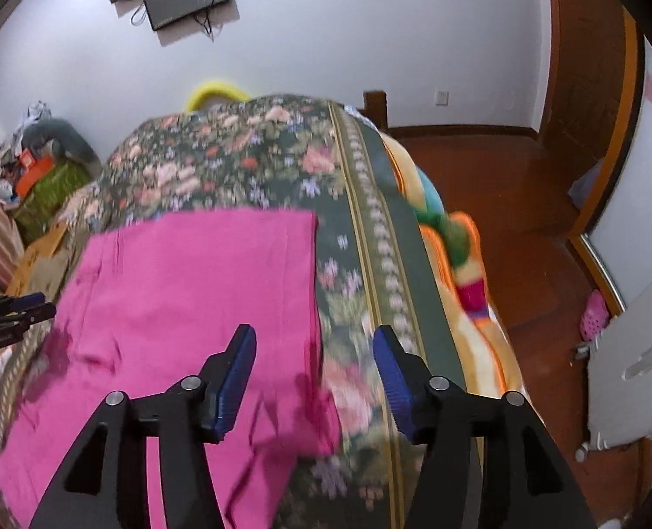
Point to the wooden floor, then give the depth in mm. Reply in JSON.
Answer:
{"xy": [517, 187], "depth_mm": 1117}

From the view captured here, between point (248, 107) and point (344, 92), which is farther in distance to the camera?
point (344, 92)

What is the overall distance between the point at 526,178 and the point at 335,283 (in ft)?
5.057

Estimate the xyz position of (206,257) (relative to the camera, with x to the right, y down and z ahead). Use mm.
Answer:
(-115, -7, 243)

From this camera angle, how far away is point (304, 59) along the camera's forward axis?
3.475 feet

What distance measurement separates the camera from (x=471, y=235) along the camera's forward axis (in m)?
0.241

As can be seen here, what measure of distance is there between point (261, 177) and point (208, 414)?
0.299m

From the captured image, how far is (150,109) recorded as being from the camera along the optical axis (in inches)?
42.03

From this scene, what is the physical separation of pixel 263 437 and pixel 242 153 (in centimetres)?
35.3

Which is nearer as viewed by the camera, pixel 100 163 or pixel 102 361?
pixel 102 361

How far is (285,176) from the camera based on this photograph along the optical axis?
323 mm

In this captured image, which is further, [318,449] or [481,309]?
[481,309]

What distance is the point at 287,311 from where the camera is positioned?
0.706 ft

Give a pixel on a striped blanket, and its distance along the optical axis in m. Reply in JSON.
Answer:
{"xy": [465, 274], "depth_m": 0.238}

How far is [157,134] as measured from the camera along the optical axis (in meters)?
0.527

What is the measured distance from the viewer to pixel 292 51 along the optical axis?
3.319ft

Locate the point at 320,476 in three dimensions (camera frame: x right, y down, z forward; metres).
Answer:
(-0.002, 0.139, 0.136)

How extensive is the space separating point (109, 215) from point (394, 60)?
144.9 centimetres

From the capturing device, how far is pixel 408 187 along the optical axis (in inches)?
11.38
